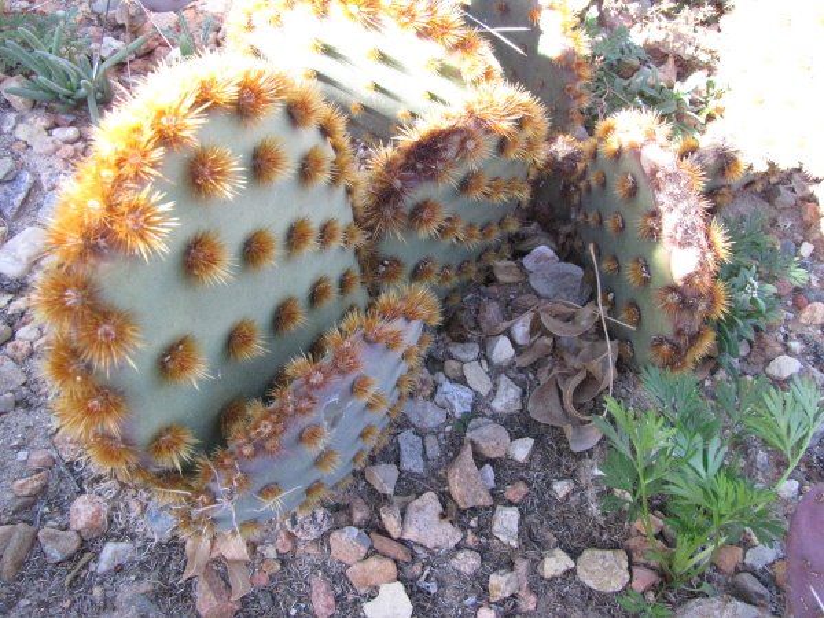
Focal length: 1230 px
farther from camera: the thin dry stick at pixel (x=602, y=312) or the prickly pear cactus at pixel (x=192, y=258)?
thin dry stick
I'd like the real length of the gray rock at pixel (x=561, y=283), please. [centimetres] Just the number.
3.3
